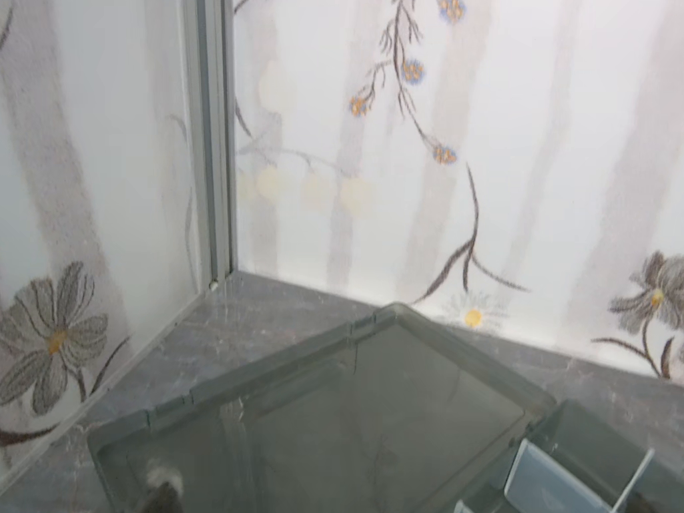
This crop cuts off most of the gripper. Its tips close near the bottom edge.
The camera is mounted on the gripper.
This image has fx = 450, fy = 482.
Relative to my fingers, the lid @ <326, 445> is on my left.
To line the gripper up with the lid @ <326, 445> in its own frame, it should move 0.05 m left and 0.19 m down.
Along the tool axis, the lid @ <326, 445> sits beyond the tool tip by 0.18 m.
